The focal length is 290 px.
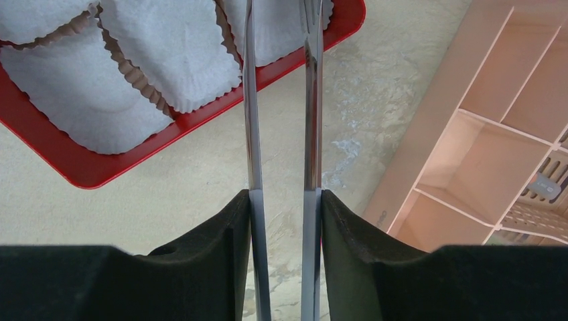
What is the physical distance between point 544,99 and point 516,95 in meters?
0.033

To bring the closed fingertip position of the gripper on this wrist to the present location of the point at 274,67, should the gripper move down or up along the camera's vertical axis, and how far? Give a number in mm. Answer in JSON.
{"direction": "up", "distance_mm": 80}

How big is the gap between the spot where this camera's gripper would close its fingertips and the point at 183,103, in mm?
110

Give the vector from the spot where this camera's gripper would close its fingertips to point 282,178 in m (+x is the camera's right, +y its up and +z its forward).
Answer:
(-0.005, 0.002, 0.127)

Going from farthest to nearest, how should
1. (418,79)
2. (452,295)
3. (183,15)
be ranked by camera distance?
(418,79) > (183,15) > (452,295)

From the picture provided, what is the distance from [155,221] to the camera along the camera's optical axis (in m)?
0.258

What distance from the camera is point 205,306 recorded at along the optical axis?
0.064 metres

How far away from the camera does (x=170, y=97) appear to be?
0.658 feet

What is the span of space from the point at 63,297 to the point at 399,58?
278 millimetres

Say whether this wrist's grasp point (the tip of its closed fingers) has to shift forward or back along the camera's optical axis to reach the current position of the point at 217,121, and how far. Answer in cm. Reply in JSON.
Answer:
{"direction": "forward", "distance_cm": 8.6}

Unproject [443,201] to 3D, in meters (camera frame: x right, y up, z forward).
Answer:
(0.143, -0.034, 0.268)

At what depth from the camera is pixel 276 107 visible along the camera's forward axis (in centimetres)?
24.4

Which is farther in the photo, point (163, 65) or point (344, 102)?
point (344, 102)

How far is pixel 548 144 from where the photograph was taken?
0.739 feet

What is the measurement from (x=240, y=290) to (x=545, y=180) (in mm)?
430

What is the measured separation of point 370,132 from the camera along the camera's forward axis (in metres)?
0.281

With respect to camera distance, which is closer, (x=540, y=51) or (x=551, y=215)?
(x=540, y=51)

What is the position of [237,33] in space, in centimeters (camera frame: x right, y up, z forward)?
(-3.5, 8.9, 19.5)

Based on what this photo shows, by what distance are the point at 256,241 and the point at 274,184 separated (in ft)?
0.485

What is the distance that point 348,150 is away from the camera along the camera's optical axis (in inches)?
11.17

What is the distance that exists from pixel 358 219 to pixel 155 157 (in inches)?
7.40

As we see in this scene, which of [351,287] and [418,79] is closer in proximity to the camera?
[351,287]

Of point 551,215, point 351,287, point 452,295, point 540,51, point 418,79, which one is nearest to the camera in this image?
point 452,295

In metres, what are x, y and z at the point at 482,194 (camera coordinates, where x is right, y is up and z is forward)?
(0.179, -0.028, 0.268)

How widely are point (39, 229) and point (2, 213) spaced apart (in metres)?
0.026

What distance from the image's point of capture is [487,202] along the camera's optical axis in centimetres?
26.2

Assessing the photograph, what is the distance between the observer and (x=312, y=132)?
14.1 centimetres
